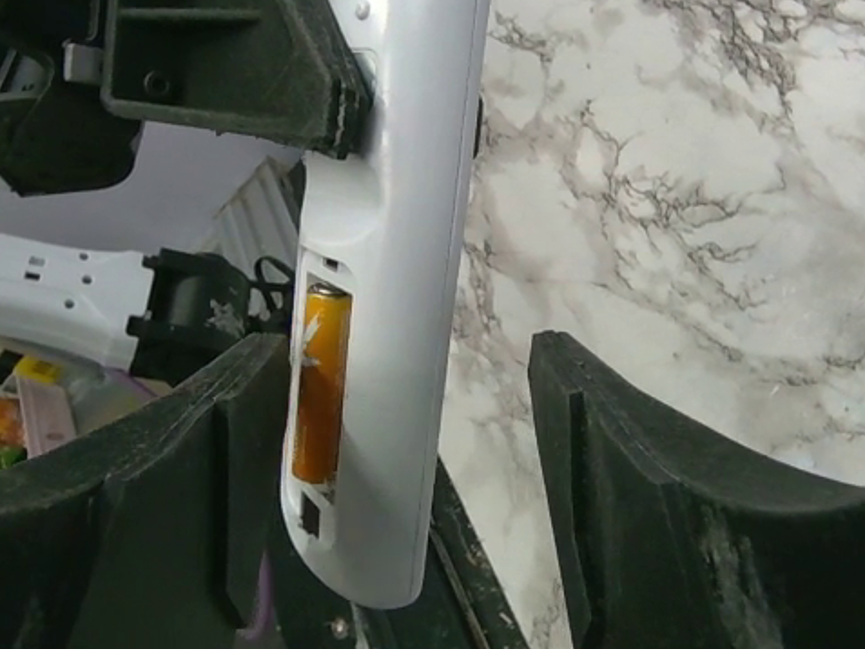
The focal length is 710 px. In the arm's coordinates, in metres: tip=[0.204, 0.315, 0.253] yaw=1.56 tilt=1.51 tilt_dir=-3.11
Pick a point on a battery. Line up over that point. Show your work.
Battery: pixel (320, 379)
Spot straight below the gripper: (409, 349)
Error right in the picture ~ -0.013 m
Error up in the picture ~ -0.007 m
Picture right, in the arm's axes = (cos(yaw), sin(yaw)) = (cos(1.56), sin(1.56)) = (0.011, 1.000)
Picture up, in the arm's axes = (-sin(yaw), cos(yaw)) = (-1.000, 0.011)
Move = error right * picture right + error up * picture up = -0.013 * (0.011, 1.000) + (-0.007) * (-1.000, 0.011) = (0.007, -0.013) m
Target = tip + move = (0.204, 0.315) + (0.007, -0.013) = (0.211, 0.302) m
Distance to move = sqrt(0.007**2 + (-0.013)**2) = 0.015 m
Lined up before moving (within 0.02 m)? 0.015 < 0.02, so yes
